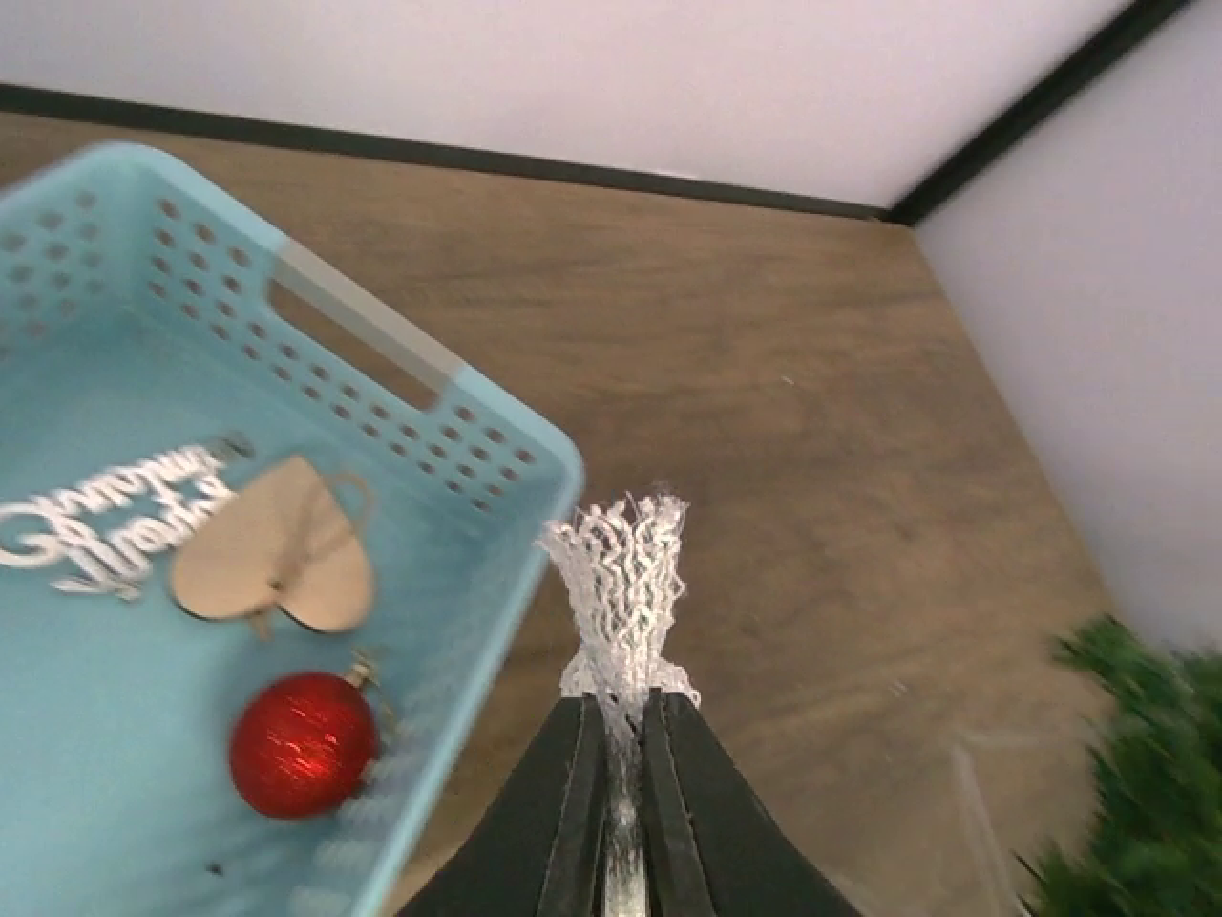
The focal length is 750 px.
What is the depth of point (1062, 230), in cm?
72.2
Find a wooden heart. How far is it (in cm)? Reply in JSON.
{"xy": [281, 545], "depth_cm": 30.2}
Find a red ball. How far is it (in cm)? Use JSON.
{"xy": [302, 746], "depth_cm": 25.0}
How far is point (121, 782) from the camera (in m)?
0.250
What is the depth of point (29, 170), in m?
0.329
